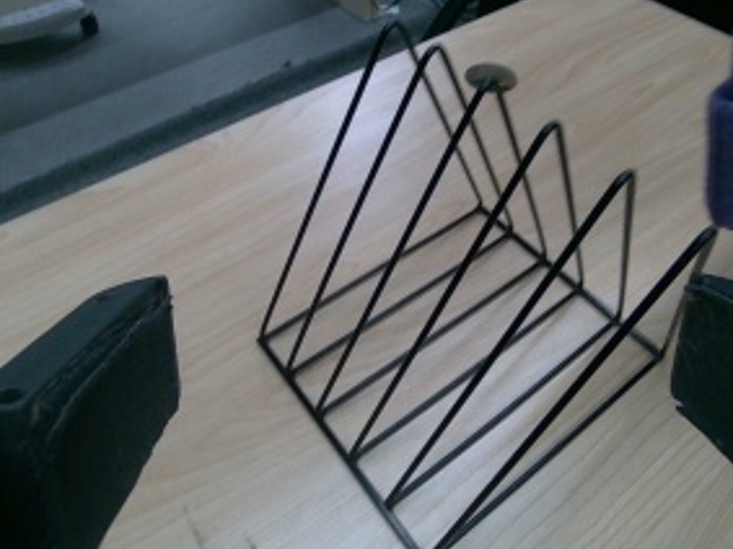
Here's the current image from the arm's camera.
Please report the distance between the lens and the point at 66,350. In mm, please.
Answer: Roughly 68 mm.
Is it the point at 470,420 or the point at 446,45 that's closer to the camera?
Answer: The point at 470,420.
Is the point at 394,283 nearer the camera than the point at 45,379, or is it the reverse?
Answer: The point at 45,379.
